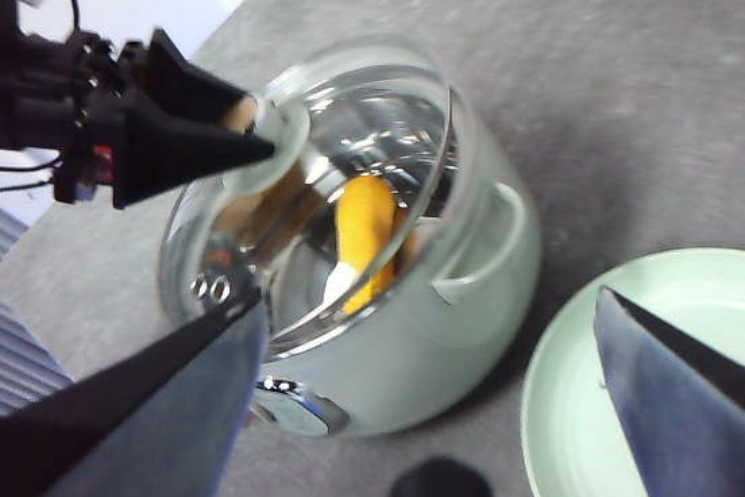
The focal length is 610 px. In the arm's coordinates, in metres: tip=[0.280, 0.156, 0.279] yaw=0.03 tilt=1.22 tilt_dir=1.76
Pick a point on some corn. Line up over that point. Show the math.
Corn: at (365, 228)
Going straight down, the gripper lands: below the picture
Gap right in the picture ≈ -0.128 m
Gap up in the picture ≈ 0.219 m
Picture right, in the arm's axes = (cos(yaw), sin(yaw)) = (cos(0.03), sin(0.03)) = (1.000, 0.030)
Picture up, in the arm's axes = (-sin(yaw), cos(yaw)) = (-0.030, 1.000)
Move = gap right * picture right + gap up * picture up = -0.128 * (1.000, 0.030) + 0.219 * (-0.030, 1.000) = (-0.135, 0.215) m
Goal = tip + move = (0.280, 0.156) + (-0.135, 0.215) = (0.145, 0.371) m
Distance to move = sqrt((-0.135)^2 + 0.215^2) = 0.254 m
Already lined up (within 0.02 m)? 0.254 >= 0.02, so no
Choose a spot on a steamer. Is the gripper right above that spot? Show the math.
Steamer: at (462, 309)
Going straight down, the gripper lands: below the picture
Gap right in the picture ≈ -0.054 m
Gap up in the picture ≈ 0.126 m
Picture right, in the arm's axes = (cos(yaw), sin(yaw)) = (cos(0.03), sin(0.03)) = (1.000, 0.030)
Picture up, in the arm's axes = (-sin(yaw), cos(yaw)) = (-0.030, 1.000)
Move = gap right * picture right + gap up * picture up = -0.054 * (1.000, 0.030) + 0.126 * (-0.030, 1.000) = (-0.058, 0.124) m
Goal = tip + move = (0.280, 0.156) + (-0.058, 0.124) = (0.222, 0.280) m
Distance to move = sqrt((-0.058)^2 + 0.124^2) = 0.137 m
Lined up (within 0.02 m)? 0.137 >= 0.02, so no
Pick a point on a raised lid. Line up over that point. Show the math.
Raised lid: at (396, 120)
Going straight down, the gripper lands: below the picture
Gap right in the picture ≈ -0.097 m
Gap up in the picture ≈ 0.305 m
Picture right, in the arm's axes = (cos(yaw), sin(yaw)) = (cos(0.03), sin(0.03)) = (1.000, 0.030)
Picture up, in the arm's axes = (-sin(yaw), cos(yaw)) = (-0.030, 1.000)
Move = gap right * picture right + gap up * picture up = -0.097 * (1.000, 0.030) + 0.305 * (-0.030, 1.000) = (-0.106, 0.302) m
Goal = tip + move = (0.280, 0.156) + (-0.106, 0.302) = (0.174, 0.458) m
Distance to move = sqrt((-0.106)^2 + 0.302^2) = 0.320 m
Already lined up (within 0.02 m)? 0.320 >= 0.02, so no
